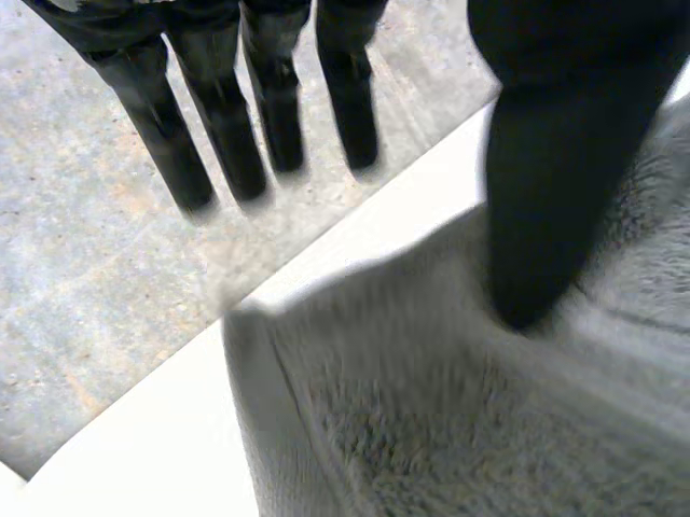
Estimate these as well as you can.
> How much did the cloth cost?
Can't tell from the photo.
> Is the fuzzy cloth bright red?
No, it's grey.
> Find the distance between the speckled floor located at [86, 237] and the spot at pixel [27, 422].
7.7 inches
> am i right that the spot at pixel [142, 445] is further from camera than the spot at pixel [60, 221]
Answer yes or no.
No
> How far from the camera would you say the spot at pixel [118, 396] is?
17.5 inches
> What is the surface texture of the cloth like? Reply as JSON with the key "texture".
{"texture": "fuzzy"}
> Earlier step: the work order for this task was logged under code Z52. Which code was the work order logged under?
Z52
